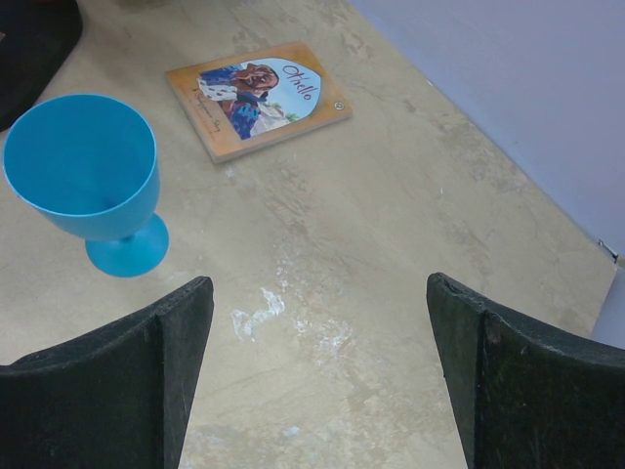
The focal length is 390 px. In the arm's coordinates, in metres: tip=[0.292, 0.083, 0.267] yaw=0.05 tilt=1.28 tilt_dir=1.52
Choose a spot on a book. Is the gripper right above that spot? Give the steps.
Book: pixel (250, 102)
Spot straight below the gripper: (238, 345)
Error right in the image: about -0.007 m (measured in the arm's xy plane; from this camera angle, the point appears right of the landing spot)
Error up in the image: about 0.284 m
Image right, in the arm's axes = (cos(yaw), sin(yaw)) = (cos(0.05), sin(0.05)) = (0.999, 0.050)
Image up, in the arm's axes = (-sin(yaw), cos(yaw)) = (-0.050, 0.999)
Move = error right * image right + error up * image up = -0.007 * (0.999, 0.050) + 0.284 * (-0.050, 0.999) = (-0.021, 0.283) m
Target = tip + move = (0.292, 0.083) + (-0.021, 0.283) = (0.271, 0.366) m
Length of the move = sqrt((-0.021)^2 + 0.283^2) = 0.284 m
Lined up (within 0.02 m)? 0.284 >= 0.02, so no
